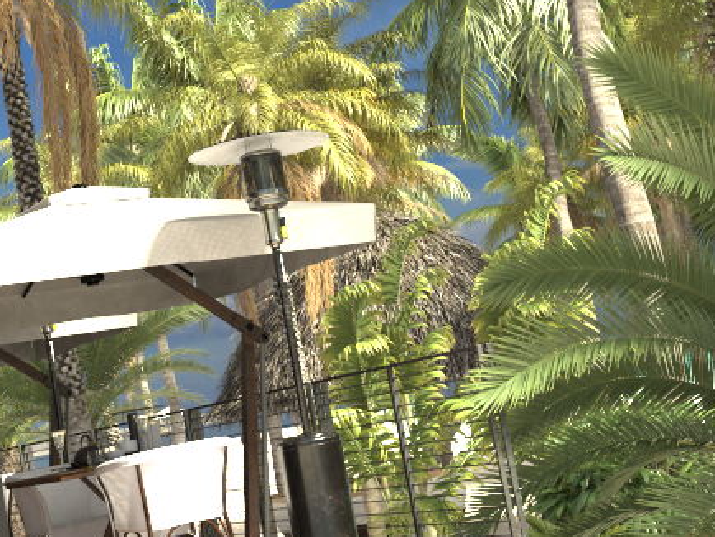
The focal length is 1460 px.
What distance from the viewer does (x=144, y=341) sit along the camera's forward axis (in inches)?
868

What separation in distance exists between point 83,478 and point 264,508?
3.98 feet

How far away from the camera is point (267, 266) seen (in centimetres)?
916

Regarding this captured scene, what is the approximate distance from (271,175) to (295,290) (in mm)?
19793

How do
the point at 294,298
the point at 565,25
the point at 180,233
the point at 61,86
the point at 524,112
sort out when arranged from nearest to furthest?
1. the point at 180,233
2. the point at 61,86
3. the point at 294,298
4. the point at 565,25
5. the point at 524,112

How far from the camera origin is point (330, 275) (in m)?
24.9

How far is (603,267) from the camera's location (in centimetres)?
850

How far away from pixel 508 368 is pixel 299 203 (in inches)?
63.3

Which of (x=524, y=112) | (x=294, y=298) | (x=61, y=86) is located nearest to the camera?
(x=61, y=86)

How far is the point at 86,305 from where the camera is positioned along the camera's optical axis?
9644 millimetres

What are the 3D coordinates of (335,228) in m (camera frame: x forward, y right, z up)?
(7.89, -0.12, 0.22)

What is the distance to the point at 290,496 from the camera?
6.97 m

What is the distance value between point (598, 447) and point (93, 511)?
3.16m

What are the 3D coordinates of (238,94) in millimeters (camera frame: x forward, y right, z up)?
(24124, -1970, 2878)

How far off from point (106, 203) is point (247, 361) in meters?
1.35

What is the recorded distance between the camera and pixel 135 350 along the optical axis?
22.3 m

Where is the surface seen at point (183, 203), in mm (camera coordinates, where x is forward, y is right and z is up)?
(8155, -960, 365)

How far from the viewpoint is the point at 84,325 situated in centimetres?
1066

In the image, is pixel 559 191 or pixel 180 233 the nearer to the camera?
pixel 180 233

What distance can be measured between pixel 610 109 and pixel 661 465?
3704 millimetres

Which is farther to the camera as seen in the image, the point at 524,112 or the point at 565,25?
the point at 524,112

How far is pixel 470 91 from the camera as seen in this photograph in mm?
31793
